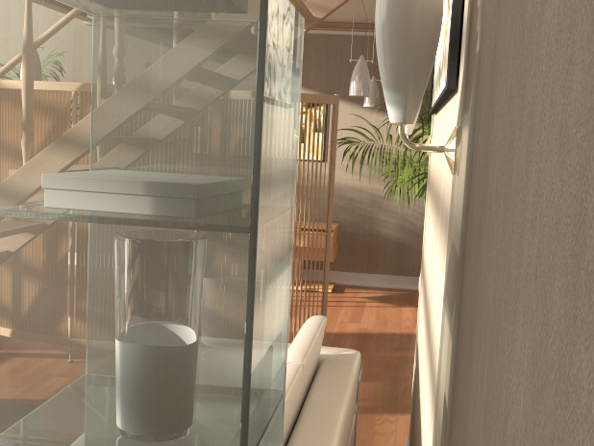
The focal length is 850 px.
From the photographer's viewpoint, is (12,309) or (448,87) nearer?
(12,309)

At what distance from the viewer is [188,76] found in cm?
109

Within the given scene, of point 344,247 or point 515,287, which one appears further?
point 344,247

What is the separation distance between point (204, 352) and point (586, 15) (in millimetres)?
800

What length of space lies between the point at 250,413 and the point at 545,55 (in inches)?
28.6

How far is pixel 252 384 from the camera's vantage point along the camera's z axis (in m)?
1.13

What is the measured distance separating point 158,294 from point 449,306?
509mm

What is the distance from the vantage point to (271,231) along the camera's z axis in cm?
121

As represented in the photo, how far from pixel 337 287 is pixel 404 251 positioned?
74 centimetres

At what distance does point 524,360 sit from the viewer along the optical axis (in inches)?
21.2

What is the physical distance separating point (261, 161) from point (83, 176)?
0.24m

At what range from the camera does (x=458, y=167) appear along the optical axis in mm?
1375

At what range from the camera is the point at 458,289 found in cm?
119

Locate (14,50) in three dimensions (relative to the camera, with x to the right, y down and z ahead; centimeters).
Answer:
(-37, -22, 112)

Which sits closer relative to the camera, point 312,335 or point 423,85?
point 423,85

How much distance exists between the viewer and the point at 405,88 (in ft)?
4.49

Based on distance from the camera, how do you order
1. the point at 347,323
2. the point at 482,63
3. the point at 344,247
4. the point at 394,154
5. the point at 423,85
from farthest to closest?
the point at 344,247
the point at 394,154
the point at 347,323
the point at 423,85
the point at 482,63

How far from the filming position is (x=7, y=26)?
3.67 feet

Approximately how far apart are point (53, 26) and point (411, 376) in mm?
4317

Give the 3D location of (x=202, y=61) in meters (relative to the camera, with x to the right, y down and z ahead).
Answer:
(-0.12, -0.21, 1.09)

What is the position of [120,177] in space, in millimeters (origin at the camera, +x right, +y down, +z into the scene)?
(-230, -59, 1117)

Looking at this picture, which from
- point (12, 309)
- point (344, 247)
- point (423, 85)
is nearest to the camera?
point (12, 309)

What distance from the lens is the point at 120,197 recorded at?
3.67 feet
